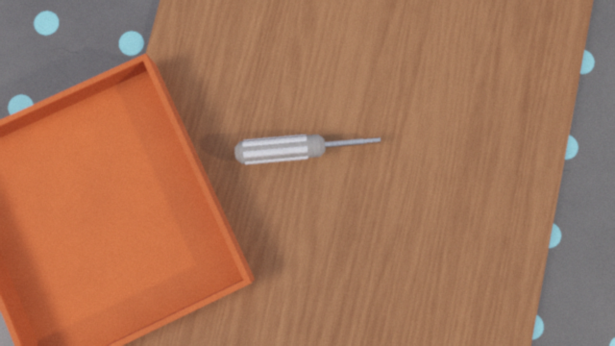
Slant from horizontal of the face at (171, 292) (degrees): 0
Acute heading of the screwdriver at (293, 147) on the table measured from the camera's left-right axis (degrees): 5
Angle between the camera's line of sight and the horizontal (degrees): 84
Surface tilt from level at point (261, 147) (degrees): 8
